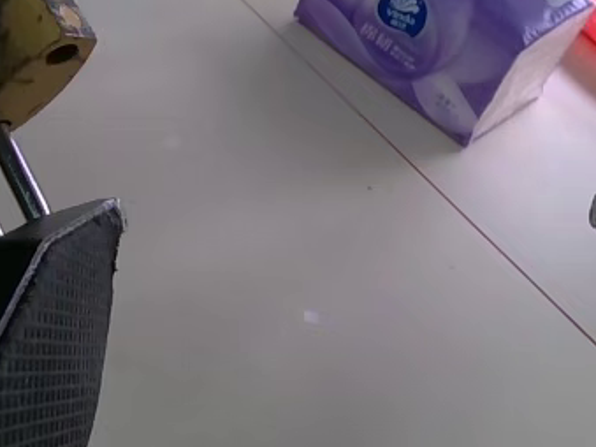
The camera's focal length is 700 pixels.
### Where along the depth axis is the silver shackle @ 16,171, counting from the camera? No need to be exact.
Approx. 12 cm

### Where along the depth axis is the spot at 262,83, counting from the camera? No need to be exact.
Approx. 34 cm

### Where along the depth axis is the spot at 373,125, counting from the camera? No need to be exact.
Approx. 34 cm

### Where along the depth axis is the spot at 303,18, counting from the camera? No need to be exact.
Approx. 37 cm

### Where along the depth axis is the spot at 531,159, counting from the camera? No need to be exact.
Approx. 36 cm

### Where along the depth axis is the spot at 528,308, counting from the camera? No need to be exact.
Approx. 28 cm

